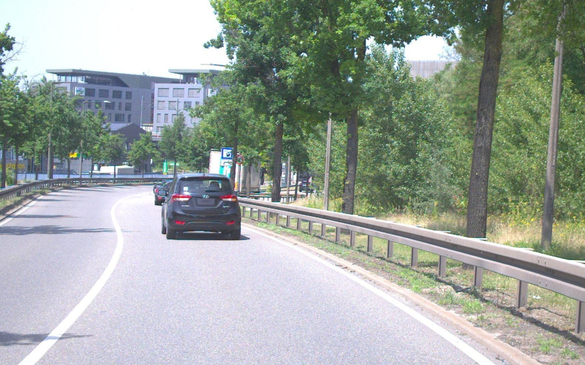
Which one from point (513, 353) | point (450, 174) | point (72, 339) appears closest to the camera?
point (513, 353)

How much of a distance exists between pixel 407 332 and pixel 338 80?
18.3m

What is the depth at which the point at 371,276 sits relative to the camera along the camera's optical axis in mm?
17676

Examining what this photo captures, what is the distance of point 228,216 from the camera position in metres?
27.2

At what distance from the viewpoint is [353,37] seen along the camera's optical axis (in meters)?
28.2

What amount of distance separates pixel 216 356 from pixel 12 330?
263cm

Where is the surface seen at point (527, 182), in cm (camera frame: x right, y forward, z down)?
(798, 3996, 0)

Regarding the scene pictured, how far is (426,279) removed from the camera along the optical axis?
1636 cm

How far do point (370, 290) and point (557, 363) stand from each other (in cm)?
640

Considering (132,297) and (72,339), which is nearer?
(72,339)

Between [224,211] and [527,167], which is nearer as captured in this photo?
[224,211]

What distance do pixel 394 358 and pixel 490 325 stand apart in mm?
2062

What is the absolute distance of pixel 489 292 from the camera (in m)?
14.4

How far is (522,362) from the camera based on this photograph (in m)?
9.35

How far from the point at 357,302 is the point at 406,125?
106ft

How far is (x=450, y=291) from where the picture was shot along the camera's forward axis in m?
14.6

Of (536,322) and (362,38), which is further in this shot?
(362,38)

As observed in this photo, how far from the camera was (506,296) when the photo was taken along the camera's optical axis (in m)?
14.2

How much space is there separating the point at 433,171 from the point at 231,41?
31.4ft

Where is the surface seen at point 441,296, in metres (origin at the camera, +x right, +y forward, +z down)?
(1.79, 14.21, 1.36)

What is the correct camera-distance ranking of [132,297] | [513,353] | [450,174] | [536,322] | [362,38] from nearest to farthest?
1. [513,353]
2. [536,322]
3. [132,297]
4. [362,38]
5. [450,174]

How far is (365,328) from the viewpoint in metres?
11.7

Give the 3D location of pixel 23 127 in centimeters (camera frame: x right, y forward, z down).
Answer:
(-1451, 6384, -294)
